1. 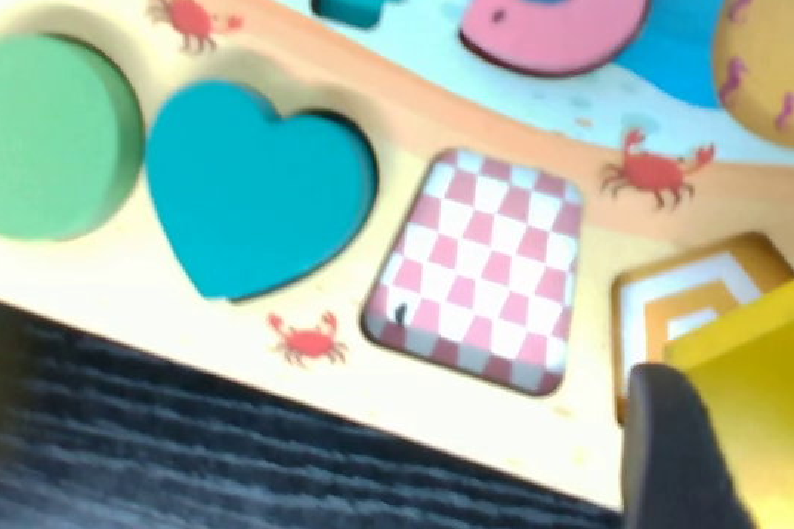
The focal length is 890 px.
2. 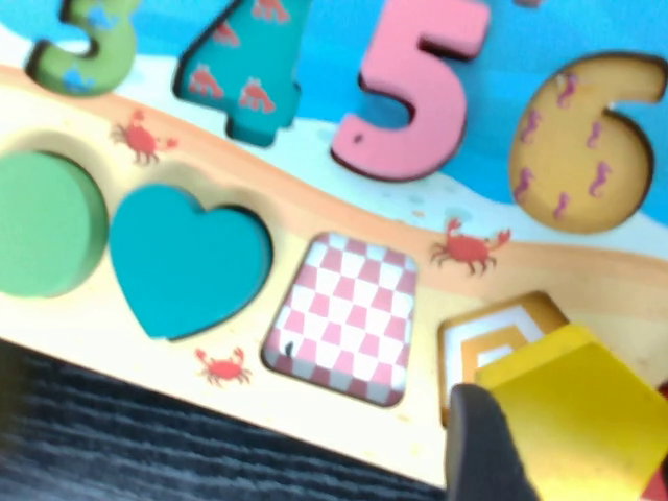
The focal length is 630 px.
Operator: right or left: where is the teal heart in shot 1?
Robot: Left
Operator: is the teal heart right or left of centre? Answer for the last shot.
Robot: Left
